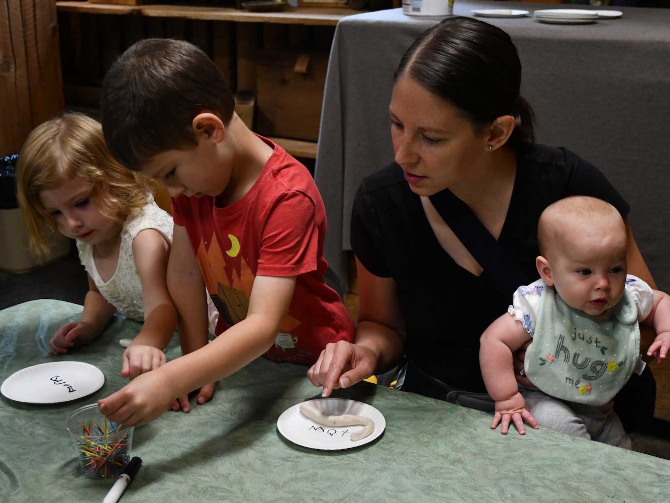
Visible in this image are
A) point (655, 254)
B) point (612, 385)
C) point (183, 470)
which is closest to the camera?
point (183, 470)

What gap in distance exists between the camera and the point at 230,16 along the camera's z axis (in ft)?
10.3

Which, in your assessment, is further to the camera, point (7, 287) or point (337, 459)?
point (7, 287)

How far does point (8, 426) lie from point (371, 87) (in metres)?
1.50

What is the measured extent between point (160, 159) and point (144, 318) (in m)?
0.65

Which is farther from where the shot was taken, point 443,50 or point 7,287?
point 7,287

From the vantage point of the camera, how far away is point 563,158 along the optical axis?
1.34 m

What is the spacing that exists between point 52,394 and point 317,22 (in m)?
2.10

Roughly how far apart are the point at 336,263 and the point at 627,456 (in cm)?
147

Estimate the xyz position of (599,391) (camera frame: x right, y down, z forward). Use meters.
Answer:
(0.45, 0.24, 1.22)

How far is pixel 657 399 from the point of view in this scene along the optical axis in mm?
2191

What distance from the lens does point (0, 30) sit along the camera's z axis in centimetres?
350

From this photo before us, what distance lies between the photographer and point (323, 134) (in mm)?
2310

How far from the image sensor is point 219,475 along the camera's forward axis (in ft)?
3.27

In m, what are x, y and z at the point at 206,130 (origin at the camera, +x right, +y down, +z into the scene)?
(-0.21, -0.20, 1.17)

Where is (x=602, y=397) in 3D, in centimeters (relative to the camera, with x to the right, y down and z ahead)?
(46, 25, 122)

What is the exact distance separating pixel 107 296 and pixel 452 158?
905mm

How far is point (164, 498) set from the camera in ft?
3.11

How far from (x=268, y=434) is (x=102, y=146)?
34.5 inches

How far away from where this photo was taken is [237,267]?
4.41 feet

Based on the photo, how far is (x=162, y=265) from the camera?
5.02 ft

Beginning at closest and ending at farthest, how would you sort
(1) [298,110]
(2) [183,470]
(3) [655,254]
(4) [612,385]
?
1. (2) [183,470]
2. (4) [612,385]
3. (3) [655,254]
4. (1) [298,110]

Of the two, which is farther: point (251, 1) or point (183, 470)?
point (251, 1)
